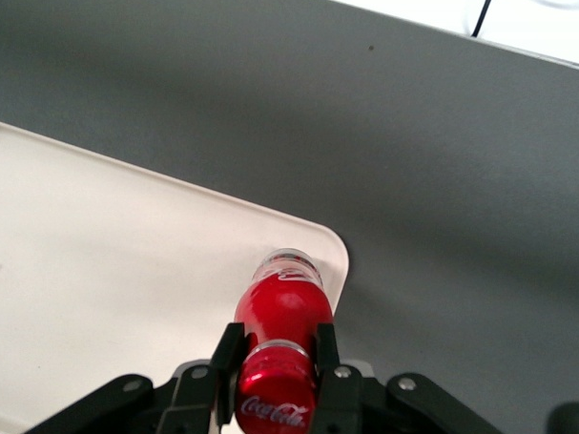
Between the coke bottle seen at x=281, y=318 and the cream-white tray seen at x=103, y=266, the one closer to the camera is the coke bottle.
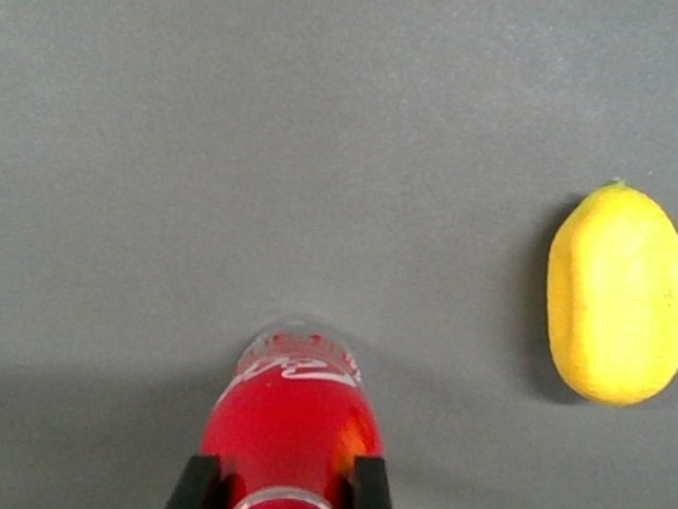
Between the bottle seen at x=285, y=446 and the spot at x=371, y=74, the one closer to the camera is the bottle seen at x=285, y=446.
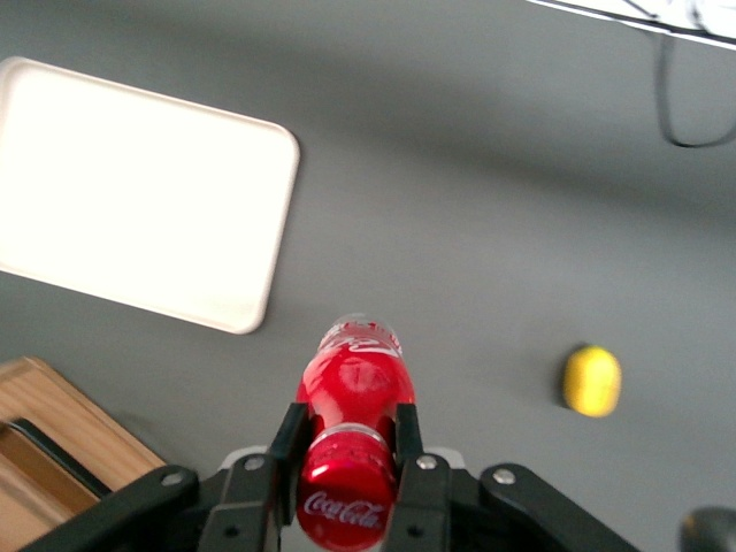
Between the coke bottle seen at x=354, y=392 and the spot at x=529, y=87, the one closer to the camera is the coke bottle seen at x=354, y=392.
